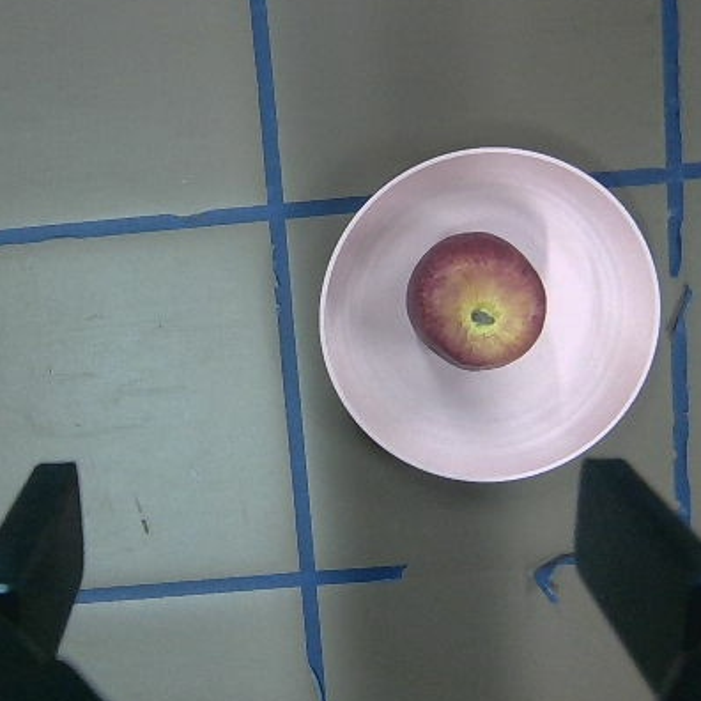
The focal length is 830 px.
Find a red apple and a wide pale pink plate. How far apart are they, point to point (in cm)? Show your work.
Red apple: at (475, 300), depth: about 43.8 cm
Wide pale pink plate: at (570, 372), depth: about 50.8 cm
Difference in the image plane: about 8.9 cm
Depth difference = 50.8 - 43.8 = 7.0 cm
Distance = sqrt(difference in the image plane^2 + depth difference^2) = sqrt(8.9^2 + 7.0^2) = 11.3 cm
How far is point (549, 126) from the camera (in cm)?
49.5
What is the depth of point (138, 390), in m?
0.525
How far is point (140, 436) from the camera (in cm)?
52.9
